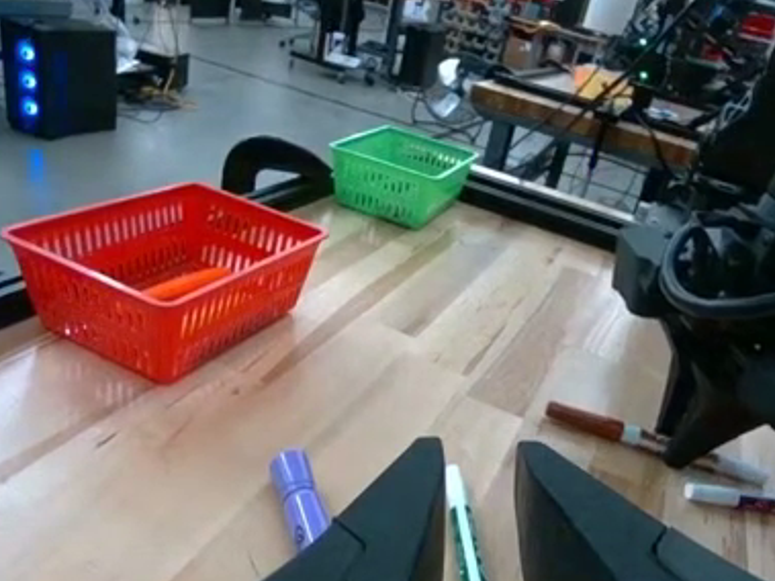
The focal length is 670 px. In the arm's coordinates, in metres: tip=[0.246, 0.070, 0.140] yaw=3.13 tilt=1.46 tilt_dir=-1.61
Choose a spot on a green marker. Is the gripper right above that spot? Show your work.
Green marker: at (467, 549)
Where the gripper would land: below the picture
Error right in the picture ≈ 0.034 m
Error up in the picture ≈ 0.128 m
Picture right, in the arm's axes = (cos(yaw), sin(yaw)) = (cos(3.13), sin(3.13)) = (-1.000, 0.012)
Picture up, in the arm's axes = (-sin(yaw), cos(yaw)) = (-0.012, -1.000)
Move = error right * picture right + error up * picture up = 0.034 * (-1.000, 0.012) + 0.128 * (-0.012, -1.000) = (-0.036, -0.128) m
Target = tip + move = (0.246, 0.070) + (-0.036, -0.128) = (0.210, -0.058) m
Distance to move = sqrt((-0.036)^2 + (-0.128)^2) = 0.133 m
Lined up (within 0.02 m)? 0.133 >= 0.02, so no
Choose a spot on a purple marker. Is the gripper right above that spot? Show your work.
Purple marker: at (299, 500)
Where the gripper would land: below the picture
Error right in the picture ≈ -0.041 m
Error up in the picture ≈ 0.135 m
Picture right, in the arm's axes = (cos(yaw), sin(yaw)) = (cos(3.13), sin(3.13)) = (-1.000, 0.012)
Picture up, in the arm's axes = (-sin(yaw), cos(yaw)) = (-0.012, -1.000)
Move = error right * picture right + error up * picture up = -0.041 * (-1.000, 0.012) + 0.135 * (-0.012, -1.000) = (0.039, -0.135) m
Target = tip + move = (0.246, 0.070) + (0.039, -0.135) = (0.285, -0.065) m
Distance to move = sqrt(0.039^2 + (-0.135)^2) = 0.141 m
Lined up (within 0.02 m)? 0.141 >= 0.02, so no
